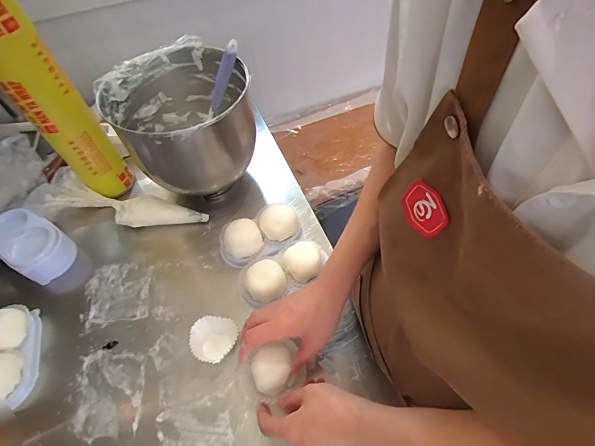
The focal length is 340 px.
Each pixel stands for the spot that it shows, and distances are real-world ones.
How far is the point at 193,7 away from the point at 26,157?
1.737ft

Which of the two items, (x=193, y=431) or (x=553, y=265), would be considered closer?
(x=553, y=265)

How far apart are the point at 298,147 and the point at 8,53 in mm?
774

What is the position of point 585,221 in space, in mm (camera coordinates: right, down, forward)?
(143, -1, 166)

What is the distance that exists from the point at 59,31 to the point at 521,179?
99.6cm

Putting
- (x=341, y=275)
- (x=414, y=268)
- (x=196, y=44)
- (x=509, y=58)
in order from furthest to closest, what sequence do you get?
(x=196, y=44), (x=341, y=275), (x=414, y=268), (x=509, y=58)

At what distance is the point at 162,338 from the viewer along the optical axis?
20.65 inches

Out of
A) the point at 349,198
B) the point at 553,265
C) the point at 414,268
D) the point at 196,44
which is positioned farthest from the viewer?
the point at 349,198

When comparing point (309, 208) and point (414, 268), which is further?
point (309, 208)

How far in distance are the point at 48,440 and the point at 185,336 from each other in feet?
0.668

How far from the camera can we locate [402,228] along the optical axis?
0.911 feet

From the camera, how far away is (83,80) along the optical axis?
921mm

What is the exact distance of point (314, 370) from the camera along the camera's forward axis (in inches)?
19.03

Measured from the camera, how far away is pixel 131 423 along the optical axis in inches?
18.24

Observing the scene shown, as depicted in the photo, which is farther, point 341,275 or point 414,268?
point 341,275

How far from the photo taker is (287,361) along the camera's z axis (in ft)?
1.476

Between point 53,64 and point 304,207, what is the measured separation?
448 mm

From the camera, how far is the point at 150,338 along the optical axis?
0.526 metres

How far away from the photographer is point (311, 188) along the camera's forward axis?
3.325 ft

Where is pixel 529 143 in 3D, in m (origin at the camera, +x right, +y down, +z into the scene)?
(0.119, -0.041, 0.171)

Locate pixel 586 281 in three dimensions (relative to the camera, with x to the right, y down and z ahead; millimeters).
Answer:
(122, 25, 141)

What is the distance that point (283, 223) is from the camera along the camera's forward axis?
0.577 meters

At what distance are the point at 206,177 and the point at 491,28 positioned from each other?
477mm
